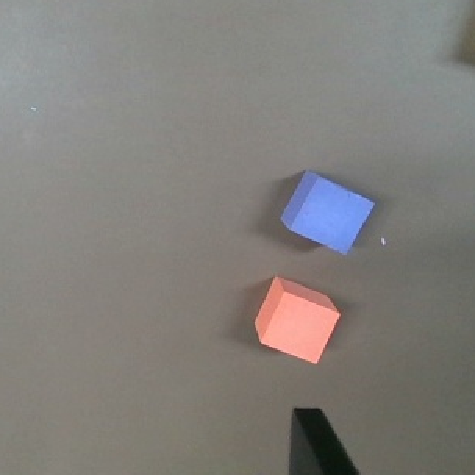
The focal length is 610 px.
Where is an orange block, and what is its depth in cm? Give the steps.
Location: (297, 316)
Endpoints: (263, 306), (330, 335)
Size in the image = √((330 - 263)² + (335 - 306)²) = 73 px
Physical size ≈ 7.3 cm
Depth = focal length · physical size / size in the image = 610 · 7.3 / 73 = 61.0 cm
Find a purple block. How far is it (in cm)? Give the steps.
Location: (328, 214)
Endpoints: (293, 196), (360, 230)
Size in the image = √((360 - 293)² + (230 - 196)²) = 75 px
Physical size ≈ 7.2 cm
Depth = focal length · physical size / size in the image = 610 · 7.2 / 75 = 58.6 cm
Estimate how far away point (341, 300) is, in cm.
67.0
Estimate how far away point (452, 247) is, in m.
0.652
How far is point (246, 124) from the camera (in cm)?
64.0
